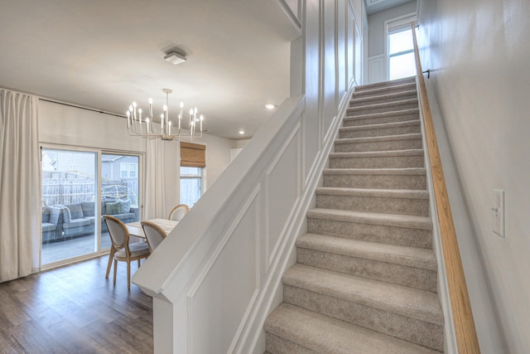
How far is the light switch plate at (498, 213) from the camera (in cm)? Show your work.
Opposite edges: (497, 189), (498, 235)
True size ≈ 13.0 cm
Apparent size = √((498 − 497)² + (235 − 189)²) = 46 px
Focal length ≈ 250 px
Depth = focal length × true size / apparent size = 250 × 13.0 / 46 = 70.7 cm
